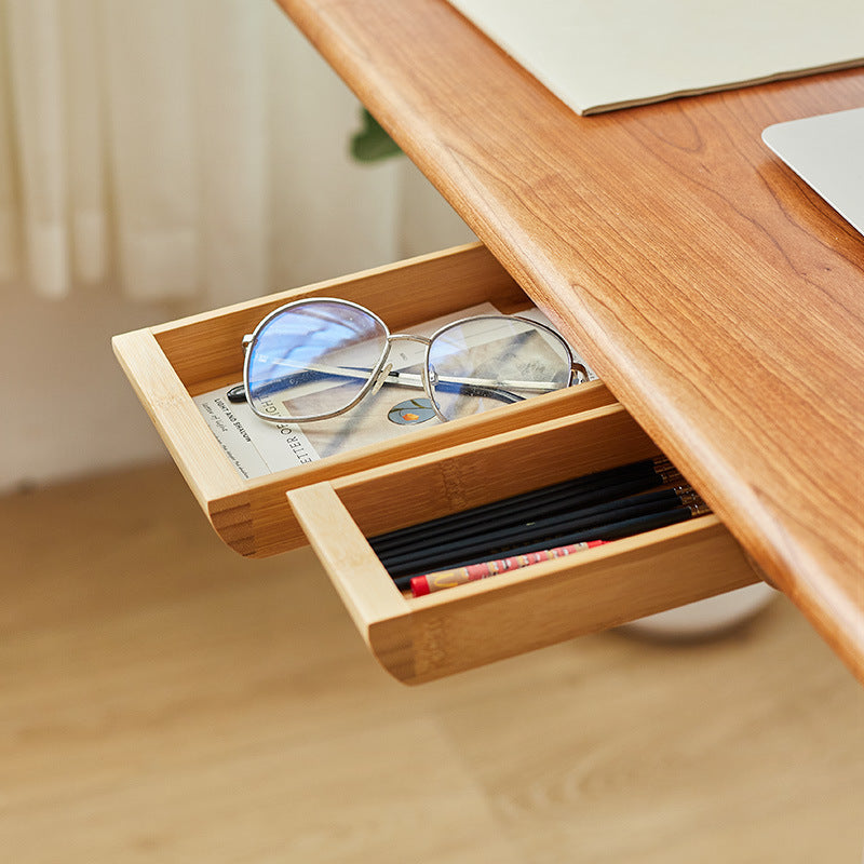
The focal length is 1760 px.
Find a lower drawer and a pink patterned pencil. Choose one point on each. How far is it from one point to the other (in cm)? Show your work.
Lower drawer: at (514, 593), depth ≈ 59.9 cm
Pink patterned pencil: at (491, 568), depth ≈ 64.2 cm
Gap in the image plane ≈ 0.8 cm
Depth gap = 64.2 - 59.9 = 4.3 cm
Total distance = √(gap in the image plane² + depth gap²) = √(0.8² + 4.3²) = 4.4 cm
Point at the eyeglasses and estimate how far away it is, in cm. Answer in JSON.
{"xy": [356, 362], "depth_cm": 77.3}
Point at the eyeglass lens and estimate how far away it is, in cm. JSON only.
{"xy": [494, 364], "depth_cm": 75.3}
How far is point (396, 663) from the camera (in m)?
0.597
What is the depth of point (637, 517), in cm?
66.7
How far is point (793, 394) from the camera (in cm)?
60.1
